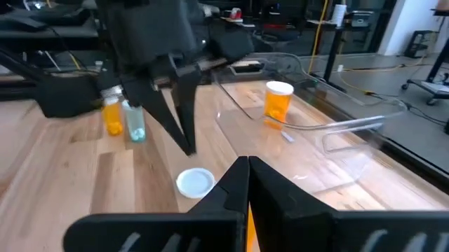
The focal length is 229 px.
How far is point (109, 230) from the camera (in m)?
0.035
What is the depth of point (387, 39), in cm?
421.0
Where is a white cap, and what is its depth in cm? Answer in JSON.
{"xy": [195, 181], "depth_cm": 27.3}
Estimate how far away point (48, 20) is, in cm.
71.9
